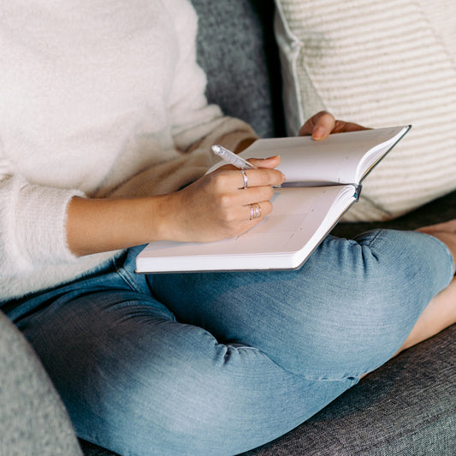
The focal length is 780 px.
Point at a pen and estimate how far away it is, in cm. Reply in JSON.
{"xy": [232, 157], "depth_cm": 89.9}
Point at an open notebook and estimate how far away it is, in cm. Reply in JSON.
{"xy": [293, 205], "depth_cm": 93.2}
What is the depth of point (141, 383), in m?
0.850
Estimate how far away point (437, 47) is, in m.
1.211
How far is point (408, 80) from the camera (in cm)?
121.9
